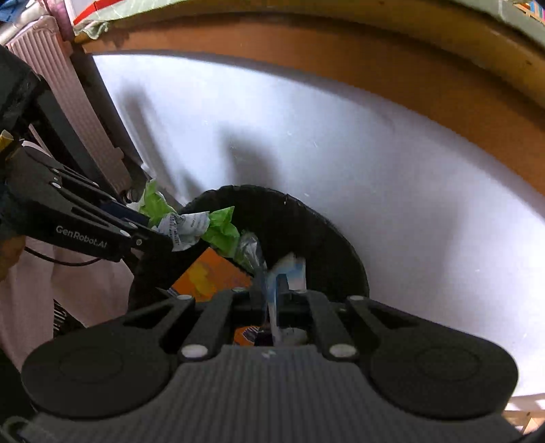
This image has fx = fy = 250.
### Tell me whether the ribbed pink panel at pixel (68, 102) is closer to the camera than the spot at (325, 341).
No

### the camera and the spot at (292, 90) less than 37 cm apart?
Yes

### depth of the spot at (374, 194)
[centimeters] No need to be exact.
Approx. 20 cm

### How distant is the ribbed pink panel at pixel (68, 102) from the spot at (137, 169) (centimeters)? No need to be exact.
Approx. 41 cm

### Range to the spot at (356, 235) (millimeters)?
Approx. 260 mm

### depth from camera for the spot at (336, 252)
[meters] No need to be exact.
Approx. 0.28 m

